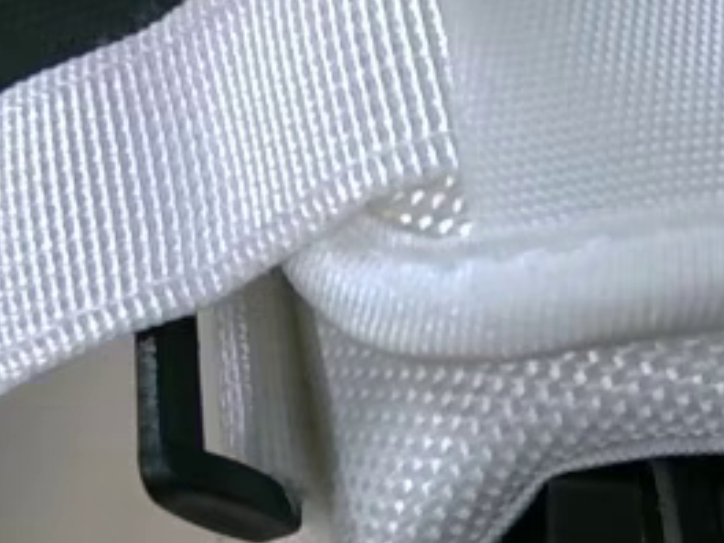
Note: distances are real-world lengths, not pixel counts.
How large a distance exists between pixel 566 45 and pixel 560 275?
0.018 m

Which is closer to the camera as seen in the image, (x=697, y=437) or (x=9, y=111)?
(x=697, y=437)

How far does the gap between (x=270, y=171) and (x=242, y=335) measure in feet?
0.042

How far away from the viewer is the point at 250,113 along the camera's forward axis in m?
0.077

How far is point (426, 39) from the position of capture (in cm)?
7.4

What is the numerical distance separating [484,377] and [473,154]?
0.047ft

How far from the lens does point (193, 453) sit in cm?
7.7

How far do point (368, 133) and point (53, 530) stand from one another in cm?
8.7

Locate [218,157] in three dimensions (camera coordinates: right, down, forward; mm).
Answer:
(-9, -8, 77)

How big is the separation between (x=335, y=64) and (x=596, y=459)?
32 millimetres

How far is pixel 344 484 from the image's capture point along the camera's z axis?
7.7cm

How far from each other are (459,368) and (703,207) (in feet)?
0.061

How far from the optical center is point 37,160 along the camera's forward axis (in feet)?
0.270

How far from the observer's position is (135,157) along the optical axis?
0.080m

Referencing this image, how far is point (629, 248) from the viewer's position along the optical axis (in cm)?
6.5

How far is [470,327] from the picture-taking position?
0.067 metres

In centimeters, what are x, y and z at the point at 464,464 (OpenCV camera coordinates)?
(0.7, 1.2, 6.8)

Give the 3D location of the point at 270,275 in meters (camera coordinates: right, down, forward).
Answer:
(-0.006, 0.000, 0.082)

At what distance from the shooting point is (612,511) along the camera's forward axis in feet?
0.205
